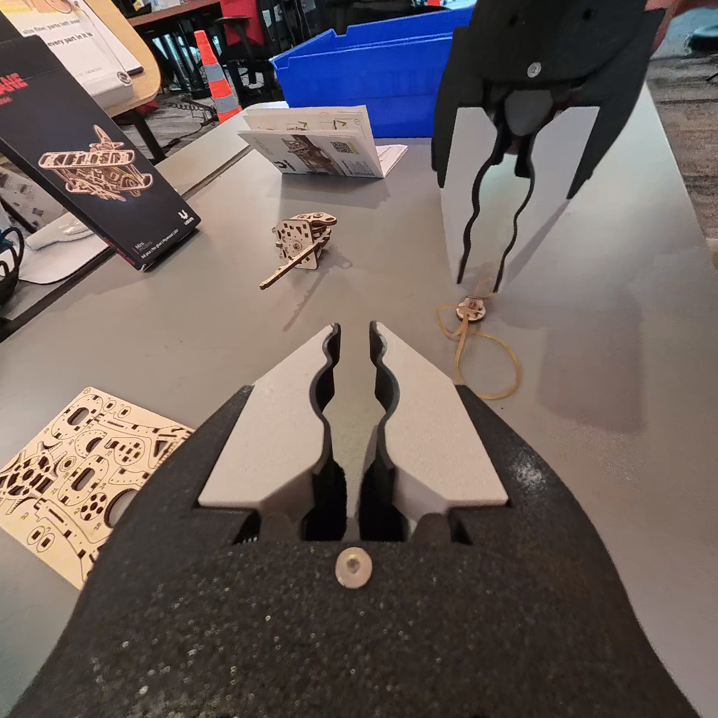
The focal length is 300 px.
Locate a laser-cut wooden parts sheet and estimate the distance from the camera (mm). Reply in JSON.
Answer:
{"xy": [73, 474], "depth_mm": 194}

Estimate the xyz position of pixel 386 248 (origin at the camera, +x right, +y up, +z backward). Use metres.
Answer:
(0.027, 0.109, -0.297)

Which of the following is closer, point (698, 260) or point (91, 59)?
point (698, 260)

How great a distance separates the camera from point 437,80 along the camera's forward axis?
384 millimetres

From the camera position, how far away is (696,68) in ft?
6.890

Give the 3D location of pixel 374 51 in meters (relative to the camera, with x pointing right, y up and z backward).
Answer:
(0.019, 0.390, -0.383)

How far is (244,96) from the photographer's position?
2.952 m

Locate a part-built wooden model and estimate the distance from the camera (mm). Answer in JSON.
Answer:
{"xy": [301, 245], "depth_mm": 278}

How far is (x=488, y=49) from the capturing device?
152 millimetres

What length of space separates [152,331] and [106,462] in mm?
123

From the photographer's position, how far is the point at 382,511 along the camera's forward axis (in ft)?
0.519

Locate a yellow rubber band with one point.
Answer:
[501,373]

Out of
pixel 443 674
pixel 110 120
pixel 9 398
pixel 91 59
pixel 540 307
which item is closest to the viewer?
pixel 443 674

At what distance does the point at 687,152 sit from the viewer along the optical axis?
4.897ft

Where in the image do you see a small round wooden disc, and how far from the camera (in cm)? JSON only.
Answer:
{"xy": [470, 309], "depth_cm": 22.7}

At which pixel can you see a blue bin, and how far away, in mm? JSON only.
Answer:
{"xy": [369, 66], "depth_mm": 397}

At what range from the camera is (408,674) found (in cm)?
3.9

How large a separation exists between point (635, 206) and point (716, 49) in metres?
3.723

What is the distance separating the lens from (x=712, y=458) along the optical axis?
5.94 inches

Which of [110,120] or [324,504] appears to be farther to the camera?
[110,120]

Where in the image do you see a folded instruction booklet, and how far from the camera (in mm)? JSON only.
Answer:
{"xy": [322, 147], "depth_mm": 347}

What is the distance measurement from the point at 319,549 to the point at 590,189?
1.321ft

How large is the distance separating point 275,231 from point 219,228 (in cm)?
13.9
